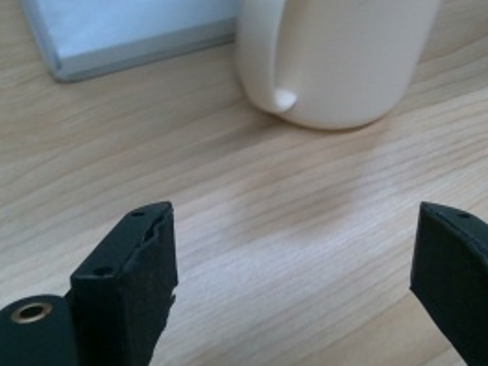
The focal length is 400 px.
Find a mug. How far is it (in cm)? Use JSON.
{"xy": [329, 37], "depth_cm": 14.5}
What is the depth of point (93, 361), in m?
0.070
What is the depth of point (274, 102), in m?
0.154
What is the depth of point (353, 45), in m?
0.148
